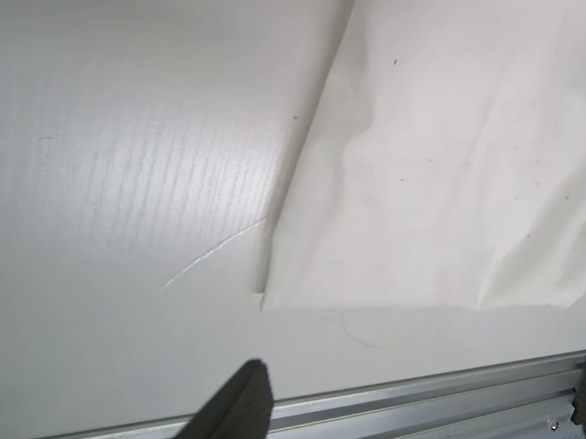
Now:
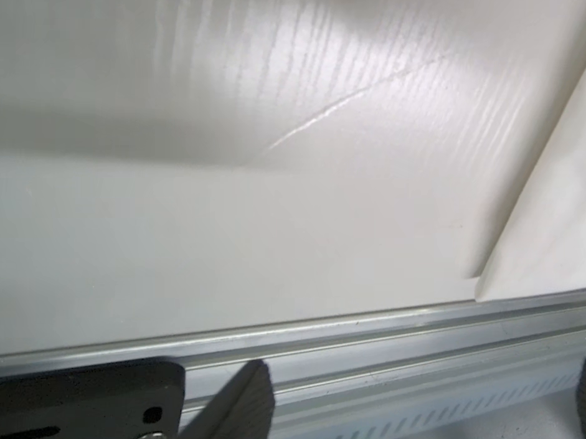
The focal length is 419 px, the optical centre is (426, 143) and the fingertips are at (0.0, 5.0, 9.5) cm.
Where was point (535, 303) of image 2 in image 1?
[430, 386]
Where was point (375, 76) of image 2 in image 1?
[250, 220]
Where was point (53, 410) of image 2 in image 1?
out of view
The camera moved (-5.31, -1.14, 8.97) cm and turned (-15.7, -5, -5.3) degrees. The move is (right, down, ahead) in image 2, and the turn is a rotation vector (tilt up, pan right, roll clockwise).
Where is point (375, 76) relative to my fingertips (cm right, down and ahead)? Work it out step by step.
In image 1: (250, 220)
Lens distortion: small
Without the rotation = (250, 220) rotated by (15.7, 5, 5.3) degrees = (292, 89)
Parallax in x = 292 − 375 = -83 px
Pixels from centre = 292 − 426 = -134 px
Depth = (focal length × move right − pixels from centre × move ahead) ÷ parallax = (419 × (-5.31) − (-134) × 8.97) ÷ (-83) = (-2224.89 − (-1201.98)) ÷ (-83) = -1022.91 ÷ (-83) = 12.3 cm
Right of the camera ≈ -1.5 cm
Down from the camera ≈ -1.8 cm
From the fingertips = (right, down, depth) − fingertips = (-1.5, -1.8, 12.3) − (0.0, 5.0, 9.5) = (-1.5, -6.8, 2.8) cm
Between the fingers? no
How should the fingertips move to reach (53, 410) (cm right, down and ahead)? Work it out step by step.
In image 1: out of view, so can't triangulate
Depth ≈ 13.7 cm
Right of the camera ≈ -12.2 cm
Down from the camera ≈ 8.2 cm
From the fingertips = (right, down, depth) − fingertips = (-12.2, 8.2, 13.7) − (0.0, 5.0, 9.5) = (-12.2, 3.2, 4.2) cm
Between the fingers? no
